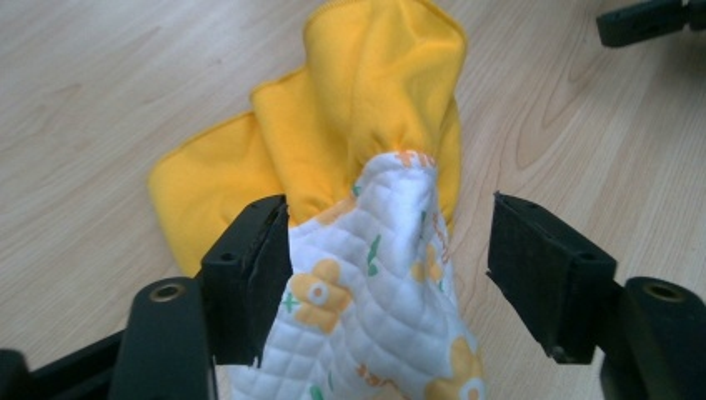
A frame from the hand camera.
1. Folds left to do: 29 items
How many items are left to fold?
There are 29 items left to fold.
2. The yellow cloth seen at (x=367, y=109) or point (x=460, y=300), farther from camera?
Point (x=460, y=300).
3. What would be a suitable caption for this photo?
A gripper poised over a yellow and white floral cloth item.
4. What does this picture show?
A yellow and white fabric item with a floral print lies on a light wood-grain surface between two black gripper fingers.
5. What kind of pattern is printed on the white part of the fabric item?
Orange-yellow flowers
